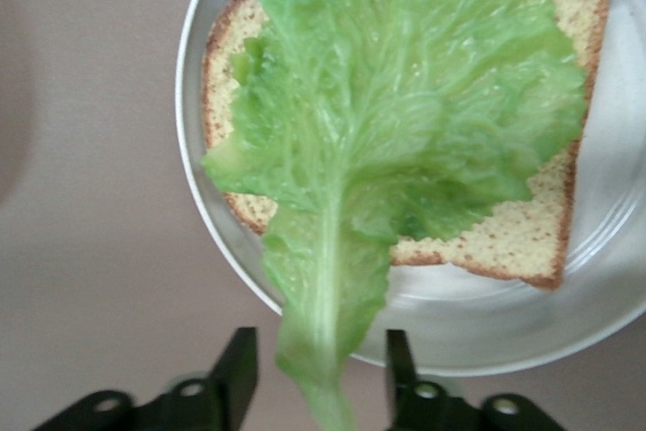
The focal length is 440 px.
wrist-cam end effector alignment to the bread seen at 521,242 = Right by 2.8 inches and up by 1.6 inches.
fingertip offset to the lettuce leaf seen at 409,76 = Right by 1.1 inches, up by 3.9 inches and back by 0.7 inches.
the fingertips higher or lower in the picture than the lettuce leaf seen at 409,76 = Lower.
